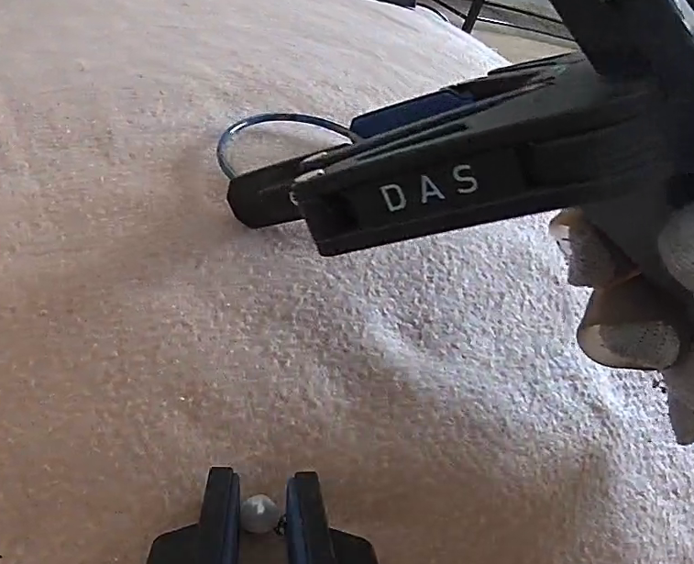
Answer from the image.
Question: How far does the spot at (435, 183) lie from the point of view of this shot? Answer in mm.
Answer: 115

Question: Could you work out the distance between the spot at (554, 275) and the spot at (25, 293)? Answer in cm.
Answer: 20.1

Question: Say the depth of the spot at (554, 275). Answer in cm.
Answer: 23.2

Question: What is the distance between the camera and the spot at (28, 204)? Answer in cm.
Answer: 16.6

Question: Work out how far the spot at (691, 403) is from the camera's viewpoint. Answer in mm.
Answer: 150

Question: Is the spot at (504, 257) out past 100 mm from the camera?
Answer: yes

